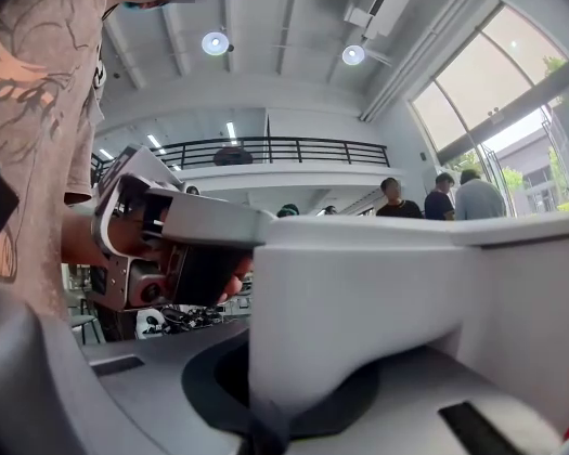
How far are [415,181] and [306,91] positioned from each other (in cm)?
325.5

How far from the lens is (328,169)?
112.12 inches

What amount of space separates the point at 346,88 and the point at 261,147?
2887 mm

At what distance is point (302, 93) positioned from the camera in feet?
10.823

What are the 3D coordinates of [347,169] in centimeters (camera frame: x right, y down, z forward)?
(118.8, -110.5, 289.0)

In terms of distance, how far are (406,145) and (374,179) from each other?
1089 millimetres

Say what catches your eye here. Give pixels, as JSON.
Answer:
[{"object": "handle", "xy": [322, 320]}]

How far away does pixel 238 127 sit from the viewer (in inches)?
168.66

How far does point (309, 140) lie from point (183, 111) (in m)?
3.016

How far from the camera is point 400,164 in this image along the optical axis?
9.735 feet

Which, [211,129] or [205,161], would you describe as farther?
[211,129]

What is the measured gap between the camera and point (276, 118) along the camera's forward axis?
10.829 ft

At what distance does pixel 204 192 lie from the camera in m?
2.658

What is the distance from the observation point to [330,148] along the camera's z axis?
3.237 meters

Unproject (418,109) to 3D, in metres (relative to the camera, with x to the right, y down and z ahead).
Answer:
(2.904, -2.581, 2.475)

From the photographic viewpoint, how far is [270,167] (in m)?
2.723
